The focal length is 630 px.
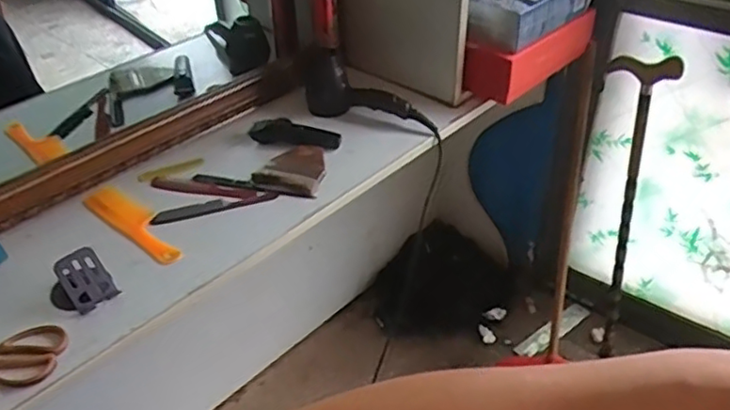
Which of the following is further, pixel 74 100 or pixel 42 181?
pixel 74 100

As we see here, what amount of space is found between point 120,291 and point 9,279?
183 millimetres

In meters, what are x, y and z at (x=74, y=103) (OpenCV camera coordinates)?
(-0.632, -0.220, 1.380)

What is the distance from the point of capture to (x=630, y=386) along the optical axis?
289mm

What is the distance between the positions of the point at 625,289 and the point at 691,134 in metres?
0.461

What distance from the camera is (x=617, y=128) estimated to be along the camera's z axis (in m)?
1.484

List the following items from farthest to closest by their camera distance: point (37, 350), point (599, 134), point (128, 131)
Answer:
point (599, 134)
point (128, 131)
point (37, 350)

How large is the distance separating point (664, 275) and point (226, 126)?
1.165 meters

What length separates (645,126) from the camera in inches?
56.45

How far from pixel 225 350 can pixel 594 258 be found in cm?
108.9

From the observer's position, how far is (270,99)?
1.216 m

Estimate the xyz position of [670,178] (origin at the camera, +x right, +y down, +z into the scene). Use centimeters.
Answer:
(71.8, -6.3, 149.0)

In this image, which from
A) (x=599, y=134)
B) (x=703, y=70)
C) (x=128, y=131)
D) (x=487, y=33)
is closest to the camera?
(x=128, y=131)

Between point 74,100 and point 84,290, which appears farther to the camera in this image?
point 74,100

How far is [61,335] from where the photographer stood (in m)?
0.799

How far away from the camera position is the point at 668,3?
1.288 m

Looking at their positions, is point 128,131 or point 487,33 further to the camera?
point 487,33

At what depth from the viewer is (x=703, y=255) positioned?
5.046 feet

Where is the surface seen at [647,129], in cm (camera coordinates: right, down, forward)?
(64.1, -17.2, 143.7)

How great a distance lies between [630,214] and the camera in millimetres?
1555

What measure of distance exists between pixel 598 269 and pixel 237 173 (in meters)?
1.085

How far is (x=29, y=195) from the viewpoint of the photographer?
0.979 meters

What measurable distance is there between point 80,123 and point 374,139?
0.547m
